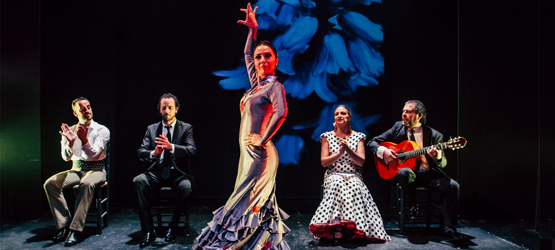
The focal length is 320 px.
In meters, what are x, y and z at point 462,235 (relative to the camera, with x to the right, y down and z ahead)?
(2.17, 1.29, 3.73)

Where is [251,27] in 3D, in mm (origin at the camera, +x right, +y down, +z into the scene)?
(-253, -957, 3135)

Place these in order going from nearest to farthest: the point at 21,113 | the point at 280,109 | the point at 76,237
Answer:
the point at 280,109, the point at 76,237, the point at 21,113

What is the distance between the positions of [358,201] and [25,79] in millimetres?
4595

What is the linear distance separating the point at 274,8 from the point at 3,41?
12.3ft

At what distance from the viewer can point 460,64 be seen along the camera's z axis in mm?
4551

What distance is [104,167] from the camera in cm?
388

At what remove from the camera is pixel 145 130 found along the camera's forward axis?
4.89 metres

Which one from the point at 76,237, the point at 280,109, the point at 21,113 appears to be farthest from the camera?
the point at 21,113

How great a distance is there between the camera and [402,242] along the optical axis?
11.3 ft

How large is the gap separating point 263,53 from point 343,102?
2.34 metres

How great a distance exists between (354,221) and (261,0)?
3.49 meters

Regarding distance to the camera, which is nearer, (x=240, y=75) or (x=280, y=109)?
(x=280, y=109)

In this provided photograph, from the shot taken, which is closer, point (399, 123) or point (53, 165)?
point (399, 123)

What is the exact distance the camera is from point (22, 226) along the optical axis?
12.8 feet

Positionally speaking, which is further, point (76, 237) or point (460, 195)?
point (460, 195)

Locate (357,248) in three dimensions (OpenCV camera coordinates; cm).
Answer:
(82, 126, 326)

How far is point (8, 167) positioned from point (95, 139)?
5.03 feet

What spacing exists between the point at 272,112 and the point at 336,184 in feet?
3.87

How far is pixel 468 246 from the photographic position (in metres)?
3.38

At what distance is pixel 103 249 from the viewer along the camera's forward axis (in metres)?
3.17

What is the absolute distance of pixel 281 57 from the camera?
492 cm

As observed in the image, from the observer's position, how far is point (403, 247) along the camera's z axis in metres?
3.29
